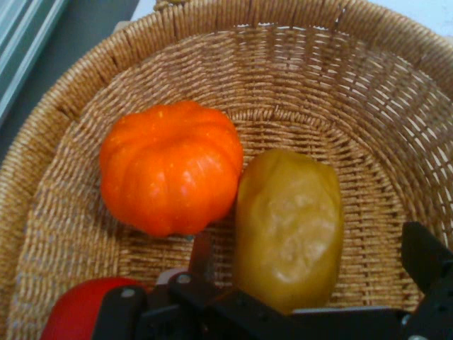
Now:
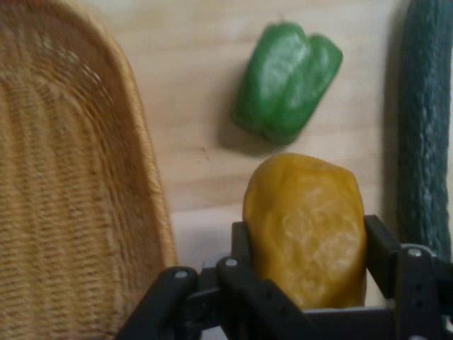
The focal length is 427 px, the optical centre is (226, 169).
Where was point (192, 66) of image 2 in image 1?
out of view
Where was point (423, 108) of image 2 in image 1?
out of view
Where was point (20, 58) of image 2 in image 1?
[324, 102]
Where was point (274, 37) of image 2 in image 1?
out of view
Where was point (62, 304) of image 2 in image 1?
out of view
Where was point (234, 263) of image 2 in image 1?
on the gripper
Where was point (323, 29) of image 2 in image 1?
out of view
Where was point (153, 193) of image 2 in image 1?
out of view
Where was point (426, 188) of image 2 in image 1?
out of view
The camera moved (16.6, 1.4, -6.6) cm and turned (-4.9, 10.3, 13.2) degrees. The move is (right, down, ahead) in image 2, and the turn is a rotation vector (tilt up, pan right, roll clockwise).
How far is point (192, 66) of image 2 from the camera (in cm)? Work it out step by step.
In image 1: out of view, so can't triangulate
Estimated depth: about 35.9 cm
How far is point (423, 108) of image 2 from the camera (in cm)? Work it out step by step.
In image 1: out of view, so can't triangulate
Estimated depth: about 32.1 cm
